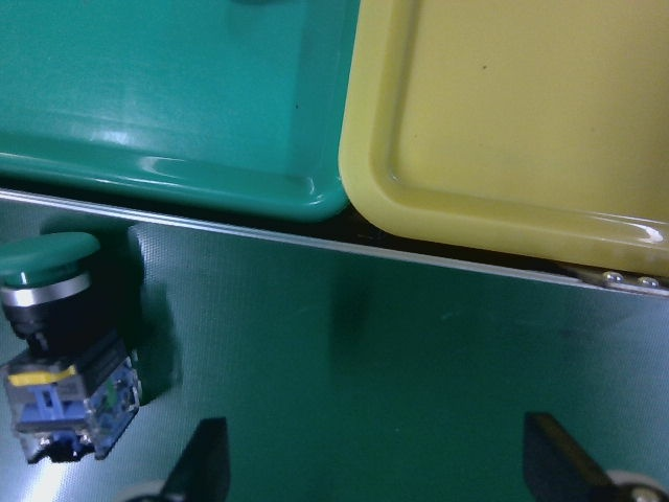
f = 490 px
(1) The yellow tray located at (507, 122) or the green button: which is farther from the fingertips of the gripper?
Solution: the yellow tray
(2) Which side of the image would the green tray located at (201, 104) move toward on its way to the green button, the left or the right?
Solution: left
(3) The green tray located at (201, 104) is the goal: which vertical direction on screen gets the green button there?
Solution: up
